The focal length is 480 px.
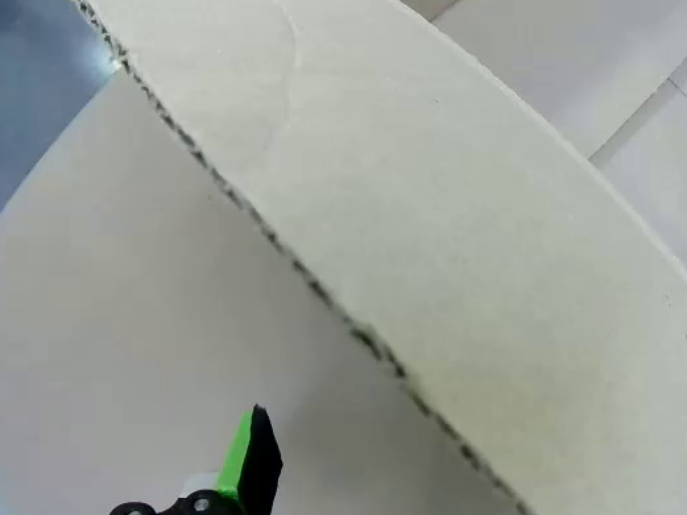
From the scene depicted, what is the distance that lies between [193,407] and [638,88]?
32.1 centimetres

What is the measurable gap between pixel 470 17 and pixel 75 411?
0.37m

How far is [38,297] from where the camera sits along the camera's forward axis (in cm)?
31.1

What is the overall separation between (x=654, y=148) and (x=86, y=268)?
0.37m

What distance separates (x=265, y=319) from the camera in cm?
26.2

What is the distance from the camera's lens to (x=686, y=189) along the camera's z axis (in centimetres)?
21.2

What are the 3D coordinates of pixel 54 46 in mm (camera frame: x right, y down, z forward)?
(-1214, -878, 1603)

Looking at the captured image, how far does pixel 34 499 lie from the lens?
11.59 inches

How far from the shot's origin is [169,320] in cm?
27.8

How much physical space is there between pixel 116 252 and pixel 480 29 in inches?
10.60

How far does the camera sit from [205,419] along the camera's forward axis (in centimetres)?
26.4

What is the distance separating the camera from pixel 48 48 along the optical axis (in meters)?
1.61

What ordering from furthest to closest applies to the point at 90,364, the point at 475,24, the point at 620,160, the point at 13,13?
the point at 13,13 > the point at 90,364 > the point at 475,24 > the point at 620,160

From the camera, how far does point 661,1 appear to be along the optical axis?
0.738 feet

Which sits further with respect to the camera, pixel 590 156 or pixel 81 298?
pixel 81 298

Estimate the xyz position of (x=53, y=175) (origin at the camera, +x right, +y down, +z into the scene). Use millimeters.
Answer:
(-228, -64, 323)

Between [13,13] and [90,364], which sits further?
[13,13]

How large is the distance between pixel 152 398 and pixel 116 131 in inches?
7.36

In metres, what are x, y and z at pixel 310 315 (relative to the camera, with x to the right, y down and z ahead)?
(-0.018, 0.031, 0.256)

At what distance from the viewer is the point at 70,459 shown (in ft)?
0.94

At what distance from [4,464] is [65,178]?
249 millimetres

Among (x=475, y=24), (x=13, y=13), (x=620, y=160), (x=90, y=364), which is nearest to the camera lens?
(x=620, y=160)
